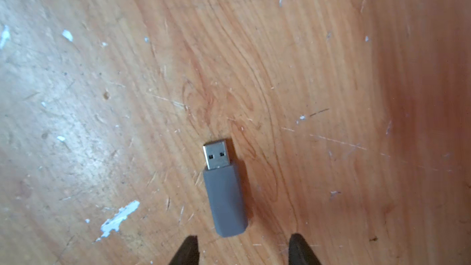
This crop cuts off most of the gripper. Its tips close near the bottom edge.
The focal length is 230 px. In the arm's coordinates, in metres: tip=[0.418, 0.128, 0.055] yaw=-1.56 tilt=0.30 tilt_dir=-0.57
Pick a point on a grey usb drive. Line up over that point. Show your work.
Grey usb drive: pixel (225, 194)
Where the gripper would land: (236, 203)
Gap right in the image: about -0.006 m
Gap up in the image: about 0.005 m
Image right, in the arm's axes = (cos(yaw), sin(yaw)) = (cos(-1.56), sin(-1.56)) = (0.011, -1.000)
Image up, in the arm's axes = (-sin(yaw), cos(yaw)) = (1.000, 0.011)
Move = gap right * image right + gap up * image up = -0.006 * (0.011, -1.000) + 0.005 * (1.000, 0.011) = (0.005, 0.006) m
New position = tip + move = (0.418, 0.128) + (0.005, 0.006) = (0.423, 0.134) m
Distance to move = sqrt(0.005^2 + 0.006^2) = 0.008 m
Lined up already (within 0.02 m)? 0.008 < 0.02, so yes
